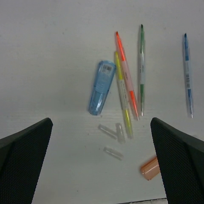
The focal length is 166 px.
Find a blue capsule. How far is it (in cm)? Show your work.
Location: (101, 87)
Edges: (94, 115), (108, 61)
Size in the image = sqrt((108 - 94)^2 + (115 - 61)^2) = 56 px
True size ≈ 8.5 cm
Depth = focal length * true size / size in the image = 166 * 8.5 / 56 = 25.2 cm
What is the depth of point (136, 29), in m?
0.26
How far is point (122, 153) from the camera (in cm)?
28.4
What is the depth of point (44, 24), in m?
0.24
